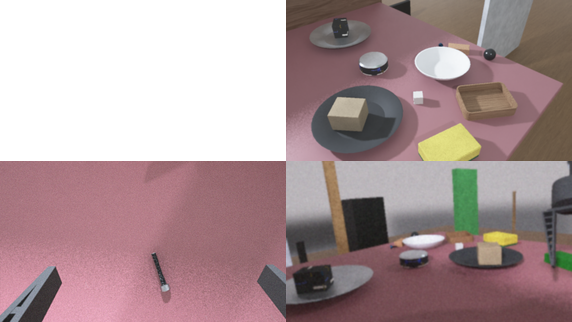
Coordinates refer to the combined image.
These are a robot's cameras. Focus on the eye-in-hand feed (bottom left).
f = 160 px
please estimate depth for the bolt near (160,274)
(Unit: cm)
15.7 cm.
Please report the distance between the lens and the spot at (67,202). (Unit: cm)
19.2 cm.
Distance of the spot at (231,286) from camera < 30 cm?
Yes.
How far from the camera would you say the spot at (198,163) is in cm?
17.1 cm.
